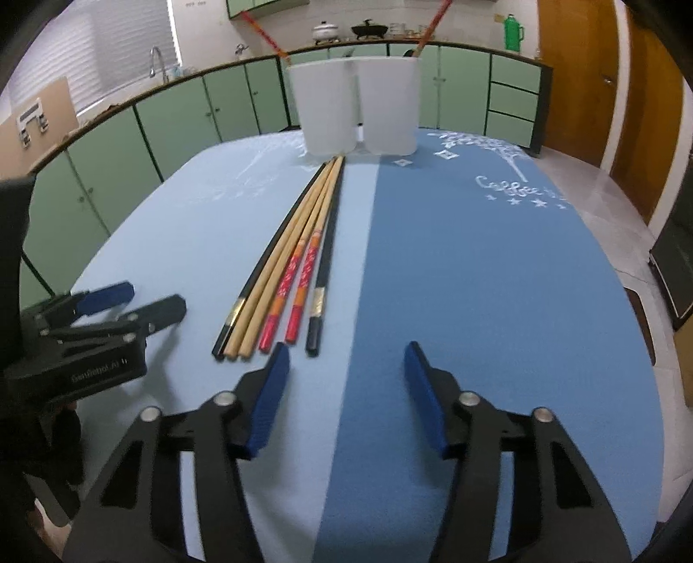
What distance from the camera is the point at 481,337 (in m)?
0.128

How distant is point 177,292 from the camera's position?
172 mm

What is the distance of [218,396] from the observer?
0.073 meters

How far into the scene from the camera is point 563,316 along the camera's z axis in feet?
0.416

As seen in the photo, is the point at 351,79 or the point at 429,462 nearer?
the point at 429,462

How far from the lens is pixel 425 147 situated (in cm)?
29.9

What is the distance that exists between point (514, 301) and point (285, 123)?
2.452m

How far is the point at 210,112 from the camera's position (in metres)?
1.237

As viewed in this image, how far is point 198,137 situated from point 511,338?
5.719 feet

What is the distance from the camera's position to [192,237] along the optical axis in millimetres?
218

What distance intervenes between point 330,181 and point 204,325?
17.0 centimetres

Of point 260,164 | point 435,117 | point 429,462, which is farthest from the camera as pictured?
point 435,117

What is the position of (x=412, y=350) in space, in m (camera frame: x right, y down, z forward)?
(0.029, 0.029, 0.112)

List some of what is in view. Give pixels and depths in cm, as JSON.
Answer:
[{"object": "darker blue table mat", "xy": [498, 303], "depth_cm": 14.0}]

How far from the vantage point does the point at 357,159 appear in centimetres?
28.4

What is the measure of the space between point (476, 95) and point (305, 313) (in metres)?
2.030

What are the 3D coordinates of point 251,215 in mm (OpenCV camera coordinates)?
(-87, -62, 226)

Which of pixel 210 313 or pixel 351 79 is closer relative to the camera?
pixel 210 313
